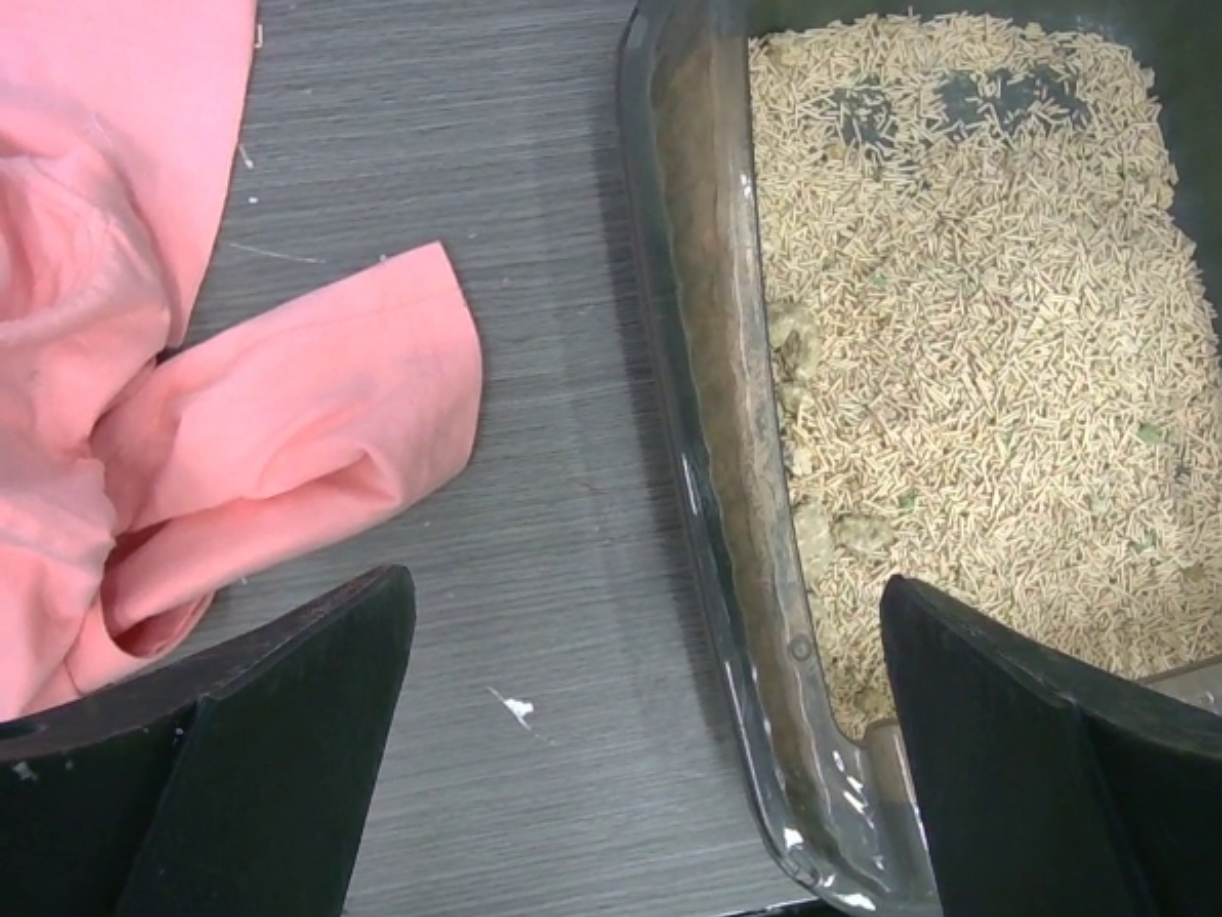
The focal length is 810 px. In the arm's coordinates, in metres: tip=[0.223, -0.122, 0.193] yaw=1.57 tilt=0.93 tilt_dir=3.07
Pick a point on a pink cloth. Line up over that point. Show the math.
Pink cloth: pixel (156, 483)
Spot straight below the gripper: (604, 558)
Error right in the picture ≈ -0.161 m
Error up in the picture ≈ 0.027 m
Picture right, in the arm's axes = (cos(yaw), sin(yaw)) = (cos(1.57), sin(1.57)) = (0.001, 1.000)
Picture up, in the arm's axes = (-sin(yaw), cos(yaw)) = (-1.000, 0.001)
Move = error right * picture right + error up * picture up = -0.161 * (0.001, 1.000) + 0.027 * (-1.000, 0.001) = (-0.027, -0.161) m
Goal = tip + move = (0.223, -0.122) + (-0.027, -0.161) = (0.196, -0.283) m
Distance to move = sqrt((-0.027)^2 + (-0.161)^2) = 0.163 m
Lined up before moving (within 0.02 m)? 0.163 >= 0.02, so no
